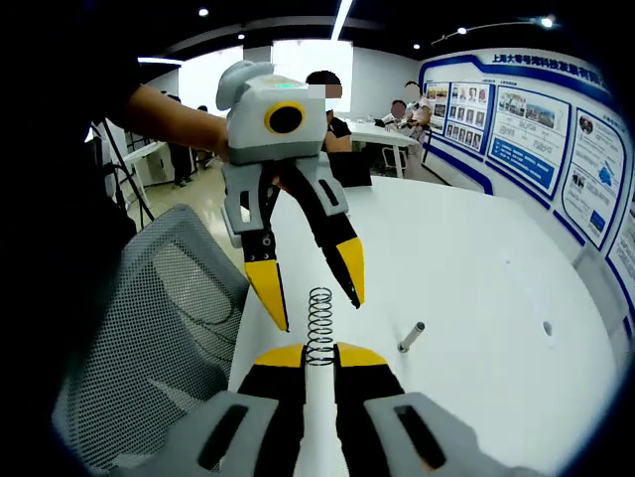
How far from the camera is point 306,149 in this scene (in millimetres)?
157

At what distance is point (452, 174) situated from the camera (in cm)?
277.2

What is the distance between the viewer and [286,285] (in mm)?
318

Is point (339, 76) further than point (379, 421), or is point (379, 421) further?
point (339, 76)

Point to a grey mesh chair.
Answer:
[160, 318]

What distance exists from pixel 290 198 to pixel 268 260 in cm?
44.7

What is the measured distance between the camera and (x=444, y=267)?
362mm

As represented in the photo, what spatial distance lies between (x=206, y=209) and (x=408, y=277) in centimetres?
239.1

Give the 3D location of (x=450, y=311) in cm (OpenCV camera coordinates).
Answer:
(21.1, 10.6, 28.1)

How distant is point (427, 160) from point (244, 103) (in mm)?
4362

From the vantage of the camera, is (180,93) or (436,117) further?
(180,93)

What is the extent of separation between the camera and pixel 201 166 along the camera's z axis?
3494 millimetres

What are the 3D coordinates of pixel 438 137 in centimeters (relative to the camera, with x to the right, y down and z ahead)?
(214.0, -197.8, 301.8)

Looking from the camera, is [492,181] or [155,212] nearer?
[492,181]

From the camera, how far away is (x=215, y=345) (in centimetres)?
25.0

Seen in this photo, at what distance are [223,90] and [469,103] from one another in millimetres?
3524

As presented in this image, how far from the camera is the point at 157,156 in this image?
2.561m

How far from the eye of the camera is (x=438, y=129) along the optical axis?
2.954 m
